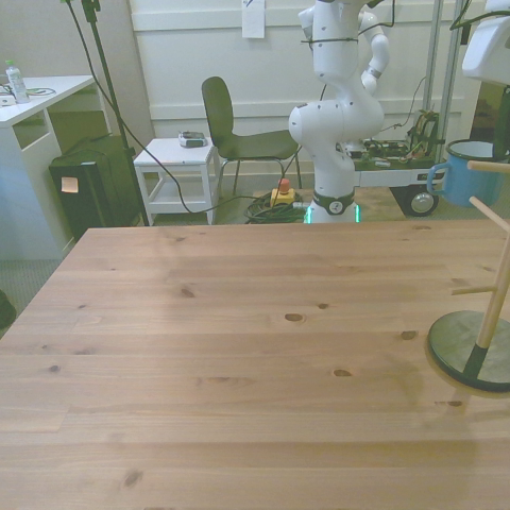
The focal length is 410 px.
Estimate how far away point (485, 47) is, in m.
0.513
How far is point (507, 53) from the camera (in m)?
0.521
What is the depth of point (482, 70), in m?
0.525
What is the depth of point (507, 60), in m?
0.525
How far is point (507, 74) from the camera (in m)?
0.533
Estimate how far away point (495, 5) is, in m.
0.518
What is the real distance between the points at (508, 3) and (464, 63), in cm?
7.6
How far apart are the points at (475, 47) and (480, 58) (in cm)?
2.3
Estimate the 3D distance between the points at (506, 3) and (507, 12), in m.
0.012
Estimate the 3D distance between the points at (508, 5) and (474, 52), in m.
0.058
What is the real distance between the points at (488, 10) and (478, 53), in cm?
6.7
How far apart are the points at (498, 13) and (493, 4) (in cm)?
1.3
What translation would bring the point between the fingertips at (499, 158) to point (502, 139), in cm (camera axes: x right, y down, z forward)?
-0.7, -2.3, -1.8
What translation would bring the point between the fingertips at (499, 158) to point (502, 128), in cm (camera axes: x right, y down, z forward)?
-0.8, -3.9, -1.9
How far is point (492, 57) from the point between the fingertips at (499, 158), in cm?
14.6
